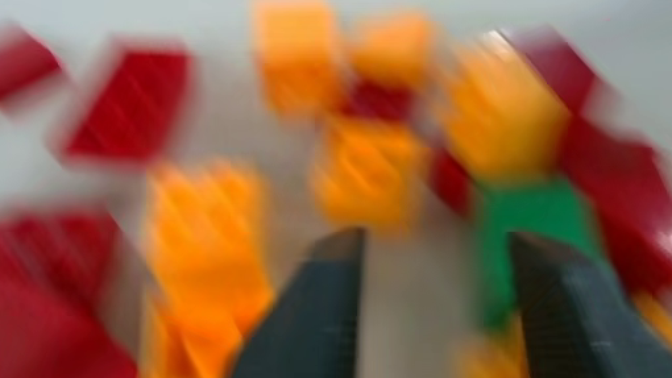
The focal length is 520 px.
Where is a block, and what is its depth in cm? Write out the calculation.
Position in the image: (298, 45)
Edges: (254, 57), (340, 53)
Size in pixels = √((340 - 254)² + (57 - 53)²) = 86 px
Physical size ≈ 3.3 cm
Depth = focal length · physical size / size in pixels = 520 · 3.3 / 86 = 20.0 cm
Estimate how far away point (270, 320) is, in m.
0.068
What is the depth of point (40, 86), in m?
0.226
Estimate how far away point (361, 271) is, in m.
0.081
